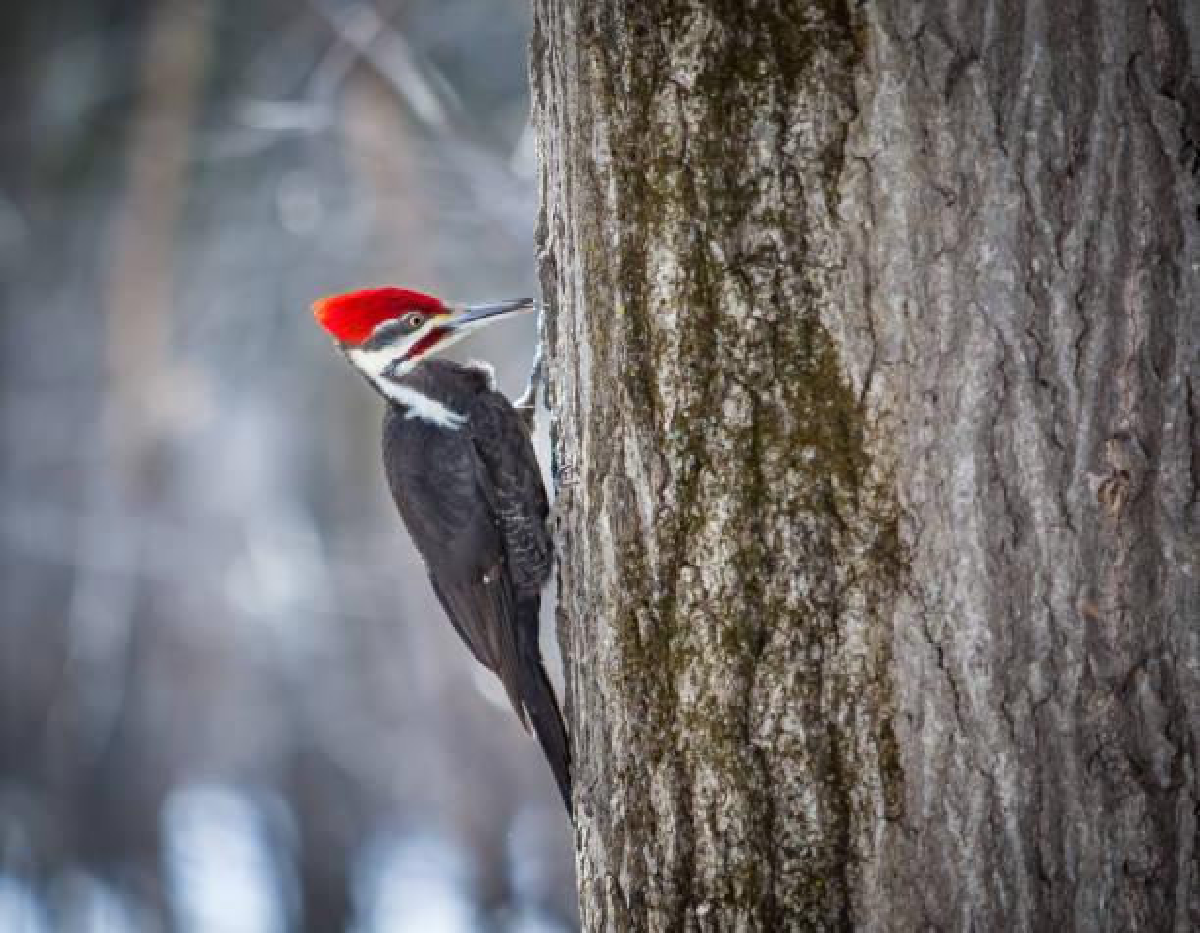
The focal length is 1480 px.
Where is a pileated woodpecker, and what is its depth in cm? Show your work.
Location: (461, 485)
Endpoints: (395, 289), (567, 810)
Size in the image = sqrt((567 - 395)^2 + (810 - 289)^2) = 549 px
Actual size: about 40.0 cm
Distance from the camera = focal length * actual size / size in the image = 1480 * 40.0 / 549 = 107.8 cm
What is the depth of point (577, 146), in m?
0.772
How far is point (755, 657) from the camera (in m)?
0.722
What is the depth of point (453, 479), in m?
1.077
